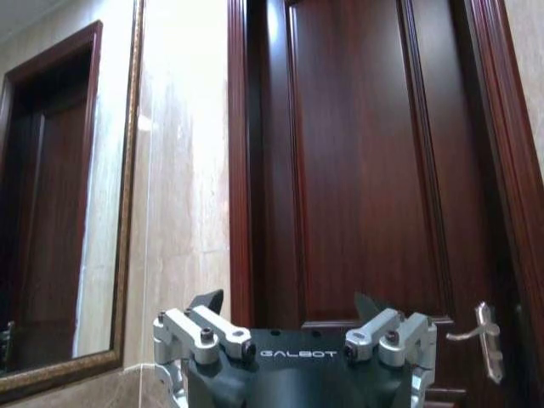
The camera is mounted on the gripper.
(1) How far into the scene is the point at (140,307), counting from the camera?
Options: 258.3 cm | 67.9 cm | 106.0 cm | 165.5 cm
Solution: 106.0 cm
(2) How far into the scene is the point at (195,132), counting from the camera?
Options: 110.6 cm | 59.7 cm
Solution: 110.6 cm
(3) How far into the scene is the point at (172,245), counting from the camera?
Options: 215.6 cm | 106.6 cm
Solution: 106.6 cm
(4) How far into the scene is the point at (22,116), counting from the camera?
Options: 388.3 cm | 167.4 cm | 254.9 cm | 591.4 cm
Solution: 167.4 cm
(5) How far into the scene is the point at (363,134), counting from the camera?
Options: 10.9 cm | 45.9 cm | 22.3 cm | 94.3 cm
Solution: 94.3 cm
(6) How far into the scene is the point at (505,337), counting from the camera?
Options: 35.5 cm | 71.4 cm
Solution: 71.4 cm
